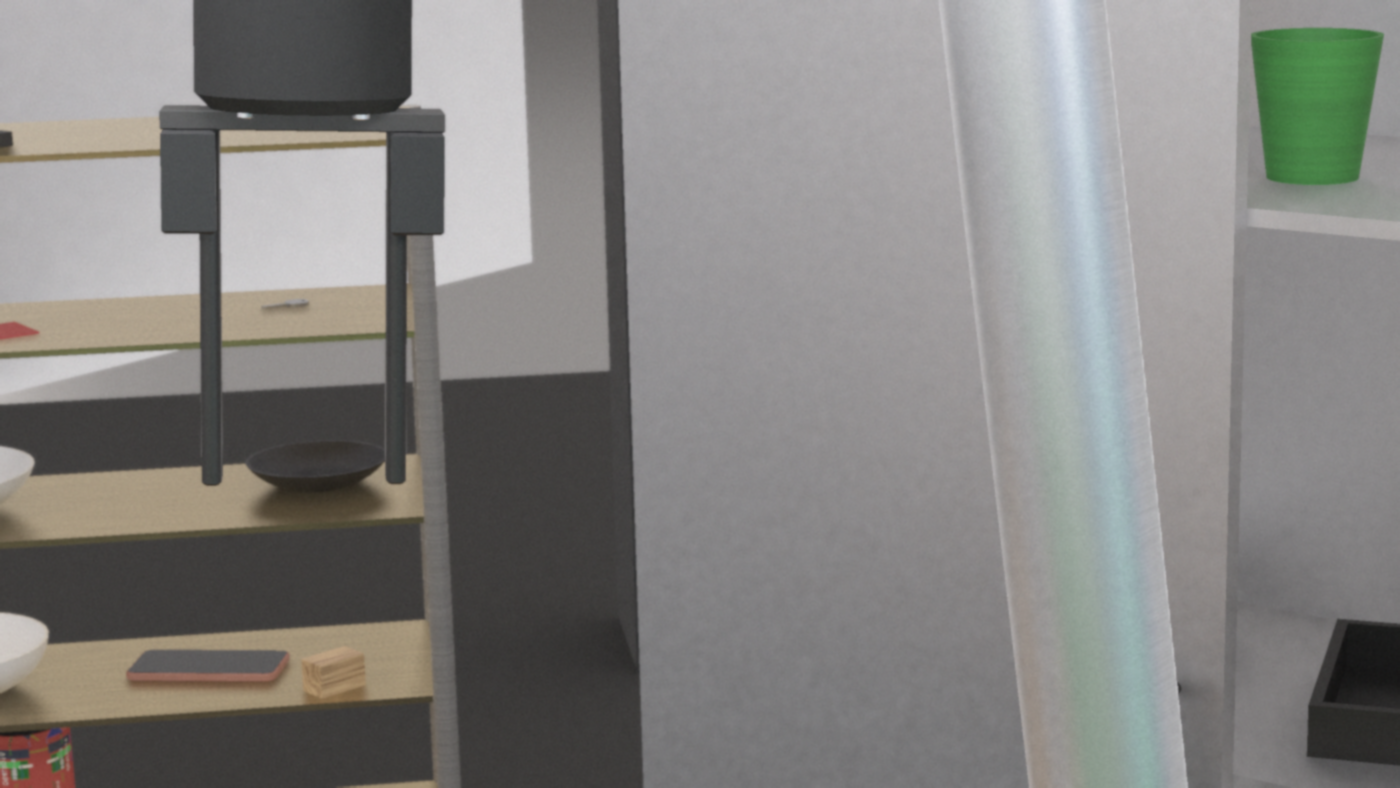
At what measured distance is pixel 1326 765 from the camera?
4.768ft

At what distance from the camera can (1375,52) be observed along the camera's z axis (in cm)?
142.1

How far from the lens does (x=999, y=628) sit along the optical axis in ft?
4.925

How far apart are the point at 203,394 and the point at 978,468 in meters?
0.746

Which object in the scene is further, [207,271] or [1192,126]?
[1192,126]

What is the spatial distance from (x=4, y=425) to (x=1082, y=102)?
4.490 meters

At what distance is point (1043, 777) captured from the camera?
69.7 cm

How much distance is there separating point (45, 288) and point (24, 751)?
2.835 meters

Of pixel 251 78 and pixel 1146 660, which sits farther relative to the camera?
pixel 251 78

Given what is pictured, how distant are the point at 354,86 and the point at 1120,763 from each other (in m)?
0.297

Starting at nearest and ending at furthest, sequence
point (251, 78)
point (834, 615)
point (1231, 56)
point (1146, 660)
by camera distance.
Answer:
point (1146, 660)
point (251, 78)
point (1231, 56)
point (834, 615)

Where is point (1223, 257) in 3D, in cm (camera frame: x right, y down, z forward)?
(27.1, -7.1, 136.8)

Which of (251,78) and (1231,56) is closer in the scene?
(251,78)

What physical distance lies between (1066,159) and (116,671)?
199.4 centimetres

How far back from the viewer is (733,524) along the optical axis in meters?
1.605

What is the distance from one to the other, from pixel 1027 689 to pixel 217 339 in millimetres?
277

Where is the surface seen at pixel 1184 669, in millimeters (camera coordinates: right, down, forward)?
(263, 150, 1432)

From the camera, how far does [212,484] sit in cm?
81.5

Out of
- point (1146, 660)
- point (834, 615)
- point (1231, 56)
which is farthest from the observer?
point (834, 615)

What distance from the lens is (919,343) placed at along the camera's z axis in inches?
58.85

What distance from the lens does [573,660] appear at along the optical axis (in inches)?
140.37

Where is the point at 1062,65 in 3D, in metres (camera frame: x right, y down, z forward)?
(0.090, -0.082, 0.655)

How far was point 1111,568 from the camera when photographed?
0.677 meters
